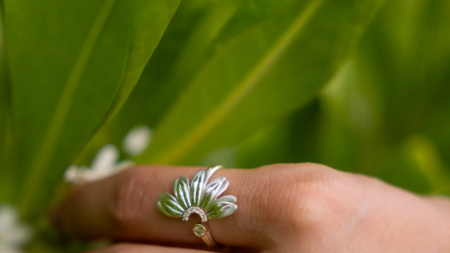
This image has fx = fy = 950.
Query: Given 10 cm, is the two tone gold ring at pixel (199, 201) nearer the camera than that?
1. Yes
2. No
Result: 2
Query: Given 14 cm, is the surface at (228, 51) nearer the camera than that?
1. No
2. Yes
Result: 1
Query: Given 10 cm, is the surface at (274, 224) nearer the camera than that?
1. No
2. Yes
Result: 1
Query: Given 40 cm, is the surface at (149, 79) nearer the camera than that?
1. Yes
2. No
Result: 1
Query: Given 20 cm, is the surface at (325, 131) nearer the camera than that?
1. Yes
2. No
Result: 2
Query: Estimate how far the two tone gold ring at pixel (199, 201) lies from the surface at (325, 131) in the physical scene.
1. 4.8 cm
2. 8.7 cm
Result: 2
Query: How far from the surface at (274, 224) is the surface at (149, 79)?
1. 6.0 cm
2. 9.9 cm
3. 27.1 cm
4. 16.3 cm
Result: 1
